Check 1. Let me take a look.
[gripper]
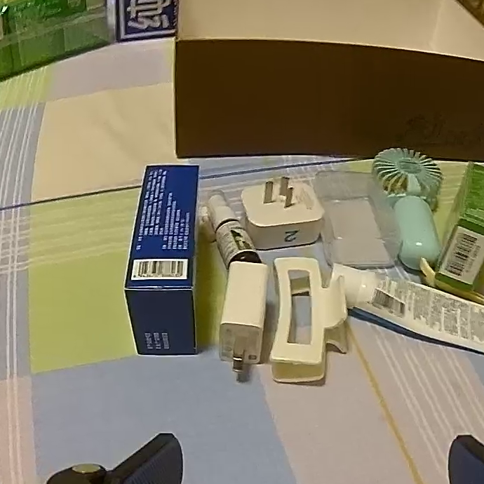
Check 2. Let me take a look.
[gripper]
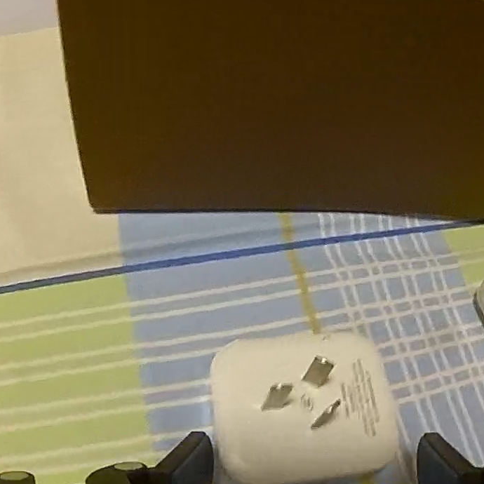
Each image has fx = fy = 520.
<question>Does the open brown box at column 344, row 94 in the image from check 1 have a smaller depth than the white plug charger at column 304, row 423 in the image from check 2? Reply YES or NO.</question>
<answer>NO</answer>
